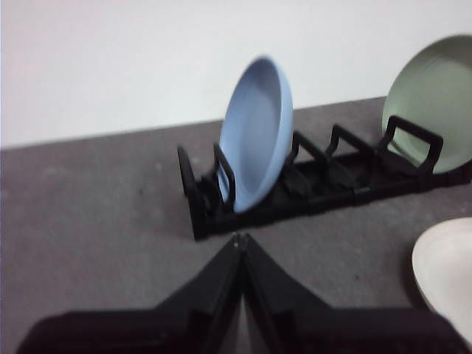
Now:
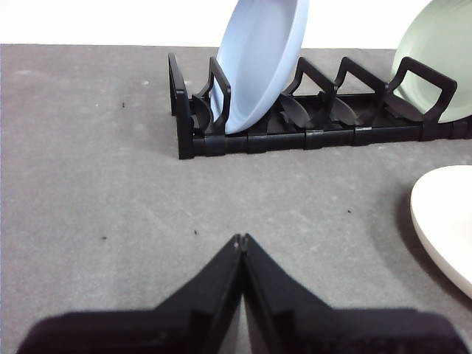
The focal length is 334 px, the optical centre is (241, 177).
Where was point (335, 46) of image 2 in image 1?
[329, 101]
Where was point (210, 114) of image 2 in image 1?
[219, 195]
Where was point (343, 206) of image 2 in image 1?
[351, 273]
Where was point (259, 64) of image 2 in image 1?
[257, 145]
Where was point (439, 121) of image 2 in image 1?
[434, 172]
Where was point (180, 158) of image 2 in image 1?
[195, 240]
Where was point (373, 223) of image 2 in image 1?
[381, 287]
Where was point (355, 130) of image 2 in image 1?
[354, 192]
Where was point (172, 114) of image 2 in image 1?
[185, 197]
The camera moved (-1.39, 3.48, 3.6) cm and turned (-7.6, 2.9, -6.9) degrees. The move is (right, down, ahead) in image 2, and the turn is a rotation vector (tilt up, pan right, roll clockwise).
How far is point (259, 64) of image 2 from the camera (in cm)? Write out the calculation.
In image 1: (257, 145)
Lens distortion: small
Without the rotation = (257, 145) rotated by (7.6, -2.9, 6.9) degrees = (247, 101)
Parallax in y = 101 - 64 = 37 px
Pixels from centre = 101 - 177 = -76 px
Depth = (focal length * move down - pixels from centre * move ahead) / parallax = (334 * 3.48 - (-76) * 3.6) / 37 = (1162.32 - (-273.6)) / 37 = 1435.92 / 37 = 38.8 cm
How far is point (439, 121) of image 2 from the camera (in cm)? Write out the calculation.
In image 1: (434, 172)
Lens distortion: small
Without the rotation = (434, 172) rotated by (7.6, -2.9, 6.9) degrees = (415, 150)
Parallax in y = 150 - 121 = 29 px
Pixels from centre = 150 - 177 = -27 px
Depth = (focal length * move down - pixels from centre * move ahead) / parallax = (334 * 3.48 - (-27) * 3.6) / 29 = (1162.32 - (-97.2)) / 29 = 1259.52 / 29 = 43.4 cm
